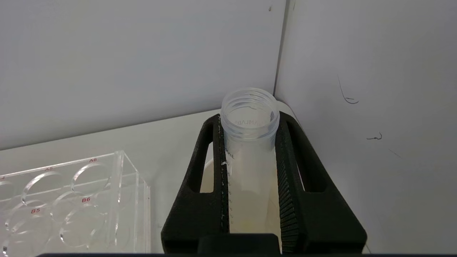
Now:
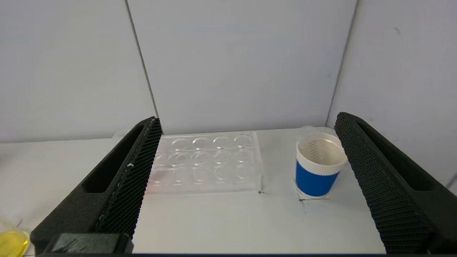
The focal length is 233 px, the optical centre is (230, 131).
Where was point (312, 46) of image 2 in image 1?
out of view
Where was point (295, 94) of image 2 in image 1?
[211, 50]
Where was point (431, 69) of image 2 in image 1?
out of view
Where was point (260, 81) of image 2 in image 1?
[134, 32]
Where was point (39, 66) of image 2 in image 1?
out of view
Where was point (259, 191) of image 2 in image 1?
out of view
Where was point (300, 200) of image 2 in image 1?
out of view
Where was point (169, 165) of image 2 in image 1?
out of view
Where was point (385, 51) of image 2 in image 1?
out of view
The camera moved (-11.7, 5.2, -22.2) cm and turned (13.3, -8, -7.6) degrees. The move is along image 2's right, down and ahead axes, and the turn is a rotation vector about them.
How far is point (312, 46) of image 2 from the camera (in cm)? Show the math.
In image 1: out of view, so can't triangulate
Depth ≈ 45.0 cm
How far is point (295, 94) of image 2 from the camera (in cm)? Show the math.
In image 1: (211, 50)
Lens distortion: small
Without the rotation = (211, 50) rotated by (-13.3, 8, 7.6) degrees = (251, 107)
Parallax in x = 251 - 295 = -44 px
Pixels from centre = 251 - 230 = 21 px
Depth = (focal length × move right - pixels from centre × move ahead) / parallax = (233 × (-11.7) - 21 × (-22.2)) / (-44) = (-2726.1 - (-466.2)) / (-44) = -2259.9 / (-44) = 51.4 cm
